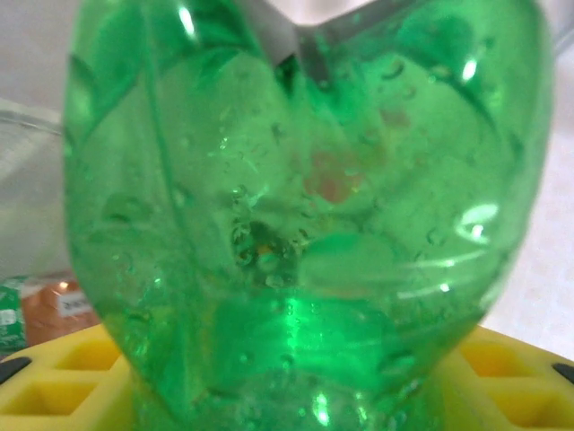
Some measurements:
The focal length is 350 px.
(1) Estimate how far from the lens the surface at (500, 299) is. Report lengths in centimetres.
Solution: 69.7 centimetres.
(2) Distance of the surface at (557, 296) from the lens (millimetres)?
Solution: 620 millimetres.
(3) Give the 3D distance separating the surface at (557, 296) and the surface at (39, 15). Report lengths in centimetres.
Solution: 84.7 centimetres.
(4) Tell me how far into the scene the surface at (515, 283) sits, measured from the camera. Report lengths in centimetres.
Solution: 67.6 centimetres.
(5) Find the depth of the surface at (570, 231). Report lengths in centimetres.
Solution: 61.0 centimetres.
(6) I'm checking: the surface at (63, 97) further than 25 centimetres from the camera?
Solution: Yes.
